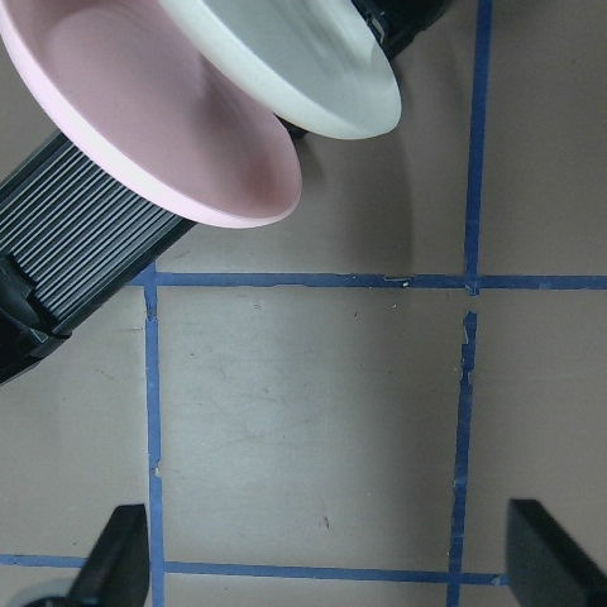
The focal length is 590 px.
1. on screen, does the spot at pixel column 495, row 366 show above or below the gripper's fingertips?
above
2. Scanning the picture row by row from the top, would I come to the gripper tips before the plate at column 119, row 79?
no
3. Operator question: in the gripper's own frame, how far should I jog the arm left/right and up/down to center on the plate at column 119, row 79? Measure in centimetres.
left: 10, up: 16
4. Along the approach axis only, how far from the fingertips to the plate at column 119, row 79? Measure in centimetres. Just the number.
18
